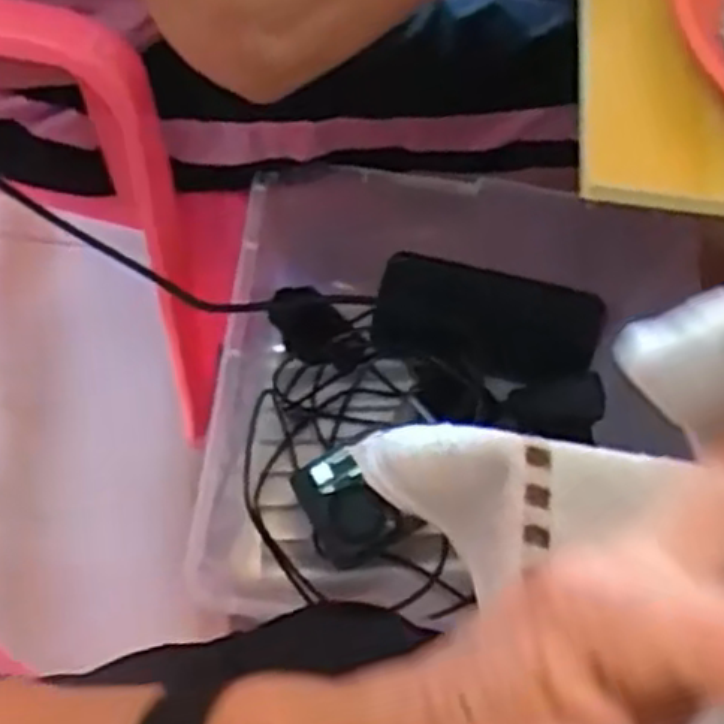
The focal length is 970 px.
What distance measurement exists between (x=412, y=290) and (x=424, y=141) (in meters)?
0.121

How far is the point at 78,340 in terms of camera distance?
37.93 inches

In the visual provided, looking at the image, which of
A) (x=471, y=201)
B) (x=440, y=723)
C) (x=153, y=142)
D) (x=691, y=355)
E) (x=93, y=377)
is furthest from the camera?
(x=93, y=377)

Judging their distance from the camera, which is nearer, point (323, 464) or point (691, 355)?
point (691, 355)

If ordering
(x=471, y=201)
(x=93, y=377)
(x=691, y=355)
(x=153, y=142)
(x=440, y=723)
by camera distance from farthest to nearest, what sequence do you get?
(x=93, y=377), (x=471, y=201), (x=153, y=142), (x=691, y=355), (x=440, y=723)

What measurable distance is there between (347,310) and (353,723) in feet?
1.638

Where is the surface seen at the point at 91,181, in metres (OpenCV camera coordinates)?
(-0.177, -0.119, 0.633)

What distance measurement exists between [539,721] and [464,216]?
1.657 ft

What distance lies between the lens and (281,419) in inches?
28.02

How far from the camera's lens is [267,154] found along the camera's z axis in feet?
2.057

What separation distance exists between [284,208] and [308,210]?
0.055 ft

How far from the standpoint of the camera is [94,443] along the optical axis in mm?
961

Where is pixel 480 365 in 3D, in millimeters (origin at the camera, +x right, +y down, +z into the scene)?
(90, 2, 740)

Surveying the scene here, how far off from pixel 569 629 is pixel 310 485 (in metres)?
0.447

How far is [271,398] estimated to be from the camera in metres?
0.709

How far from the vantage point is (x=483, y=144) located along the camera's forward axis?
25.73 inches

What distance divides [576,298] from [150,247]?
319 millimetres

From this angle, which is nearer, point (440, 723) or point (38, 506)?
point (440, 723)

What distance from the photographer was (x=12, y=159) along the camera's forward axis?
62.3cm

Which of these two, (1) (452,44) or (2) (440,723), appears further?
(1) (452,44)

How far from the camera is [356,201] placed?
66.6cm

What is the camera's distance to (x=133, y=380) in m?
0.939

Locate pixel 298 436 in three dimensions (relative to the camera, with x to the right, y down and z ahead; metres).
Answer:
(-0.047, 0.053, 0.714)
